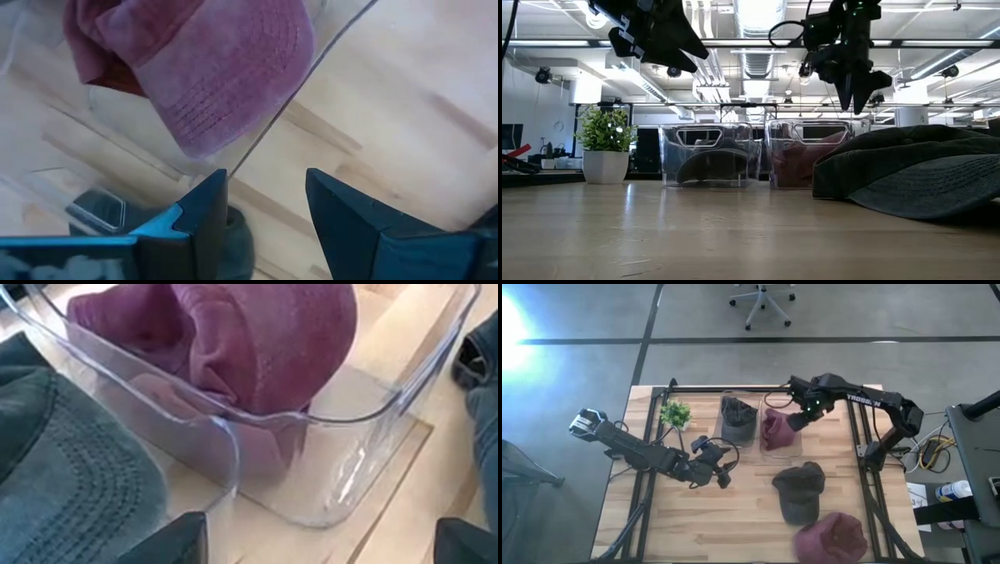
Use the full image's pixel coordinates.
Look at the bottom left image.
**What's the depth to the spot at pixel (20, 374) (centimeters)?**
That's 27.6 centimeters.

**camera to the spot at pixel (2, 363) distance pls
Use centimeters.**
That's 28.0 centimeters.

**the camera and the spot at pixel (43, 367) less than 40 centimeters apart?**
Yes.

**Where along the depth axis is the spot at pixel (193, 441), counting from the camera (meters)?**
It's about 0.331 meters away.

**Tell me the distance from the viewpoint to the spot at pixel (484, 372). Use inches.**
About 15.2 inches.

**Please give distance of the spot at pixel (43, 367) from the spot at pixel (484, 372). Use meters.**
0.298 meters or so.

